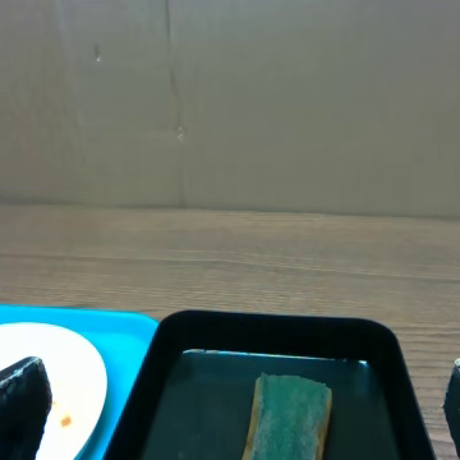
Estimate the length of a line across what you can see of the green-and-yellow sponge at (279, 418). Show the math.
Actual span ≈ 4.8 cm
Endpoints: (253, 414), (326, 427)
Apparent span = √((326 − 253)² + (427 − 414)²) = 74 px
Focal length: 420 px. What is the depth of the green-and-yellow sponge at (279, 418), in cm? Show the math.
Depth = focal length × actual span ÷ apparent span = 420 × 4.8 ÷ 74 = 27.2 cm
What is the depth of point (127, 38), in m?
0.547
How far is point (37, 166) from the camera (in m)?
0.650
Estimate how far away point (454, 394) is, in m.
0.092
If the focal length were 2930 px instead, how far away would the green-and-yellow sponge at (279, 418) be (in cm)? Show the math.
Depth = focal length × actual span ÷ apparent span = 2930 × 4.8 ÷ 74 = 190.1 cm
